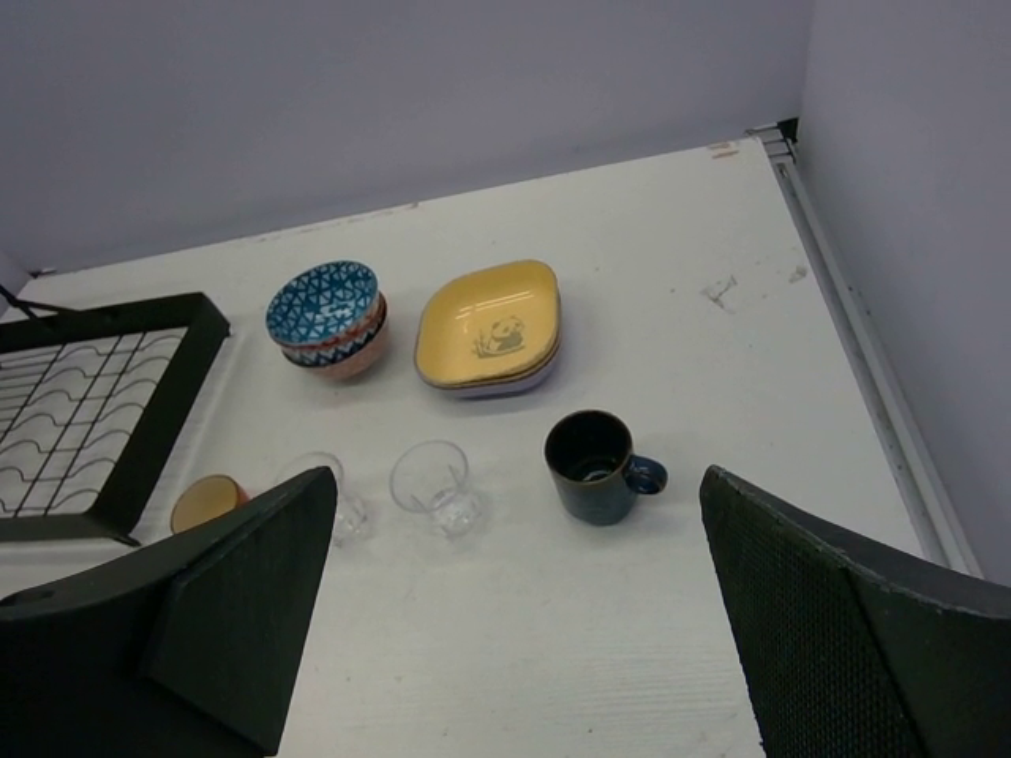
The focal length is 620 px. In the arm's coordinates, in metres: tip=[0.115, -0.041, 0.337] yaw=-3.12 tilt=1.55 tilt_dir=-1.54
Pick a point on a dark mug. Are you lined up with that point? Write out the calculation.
Dark mug: at (594, 501)
Where the gripper would land, going straight down: (639, 722)
Offset right in the picture: about -0.013 m
Offset up in the picture: about 0.139 m
Picture right, in the arm's axes = (cos(yaw), sin(yaw)) = (cos(-3.12), sin(-3.12)) = (-1.000, -0.022)
Picture up, in the arm's axes = (-sin(yaw), cos(yaw)) = (0.022, -1.000)
Move = offset right * picture right + offset up * picture up = -0.013 * (-1.000, -0.022) + 0.139 * (0.022, -1.000) = (0.016, -0.139) m
New position = tip + move = (0.115, -0.041) + (0.016, -0.139) = (0.131, -0.180) m
Distance to move = sqrt(0.016^2 + (-0.139)^2) = 0.140 m
Lined up (within 0.02 m)? 0.140 >= 0.02, so no
